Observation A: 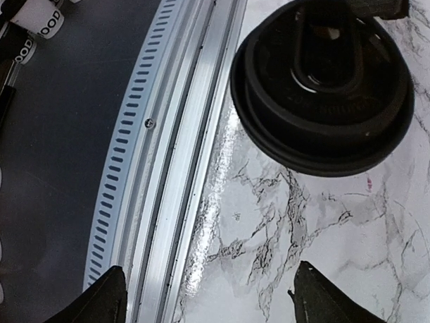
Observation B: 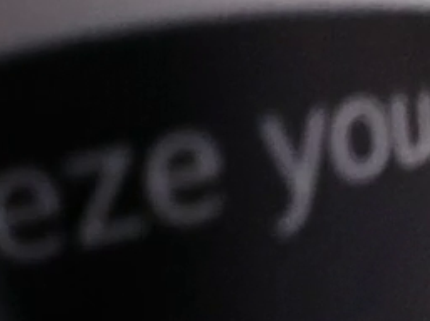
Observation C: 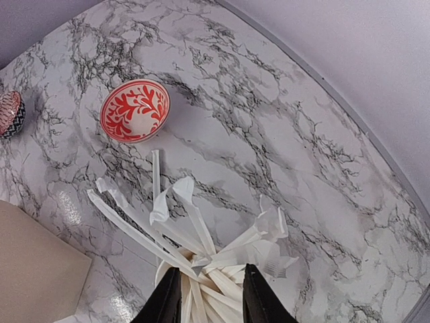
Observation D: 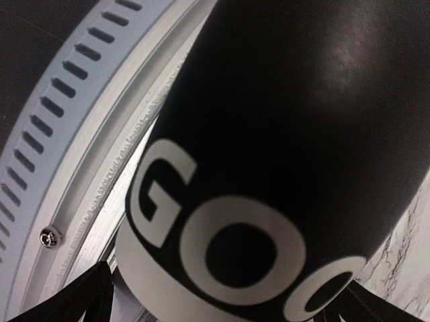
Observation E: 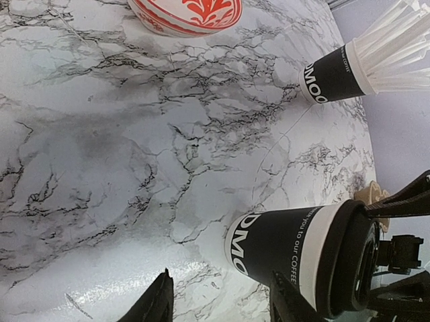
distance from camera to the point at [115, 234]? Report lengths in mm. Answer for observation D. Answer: about 94 mm
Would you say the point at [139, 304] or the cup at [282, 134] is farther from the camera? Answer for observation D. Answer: the point at [139, 304]
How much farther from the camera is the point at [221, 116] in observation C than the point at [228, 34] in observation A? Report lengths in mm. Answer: 147 mm
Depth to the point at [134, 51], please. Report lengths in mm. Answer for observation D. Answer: about 95 mm
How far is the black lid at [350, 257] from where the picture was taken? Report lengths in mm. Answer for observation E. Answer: about 109 mm
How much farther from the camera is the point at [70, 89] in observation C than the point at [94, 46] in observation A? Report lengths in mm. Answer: 118 mm
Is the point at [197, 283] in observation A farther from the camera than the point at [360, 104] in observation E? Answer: nope
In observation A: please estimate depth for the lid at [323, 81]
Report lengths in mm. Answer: about 86 mm
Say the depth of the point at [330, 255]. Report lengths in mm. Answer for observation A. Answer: about 180 mm
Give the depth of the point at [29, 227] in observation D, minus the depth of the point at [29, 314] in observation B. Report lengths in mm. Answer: 51 mm
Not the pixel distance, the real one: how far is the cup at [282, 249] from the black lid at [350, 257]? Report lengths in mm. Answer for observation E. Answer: about 47 mm
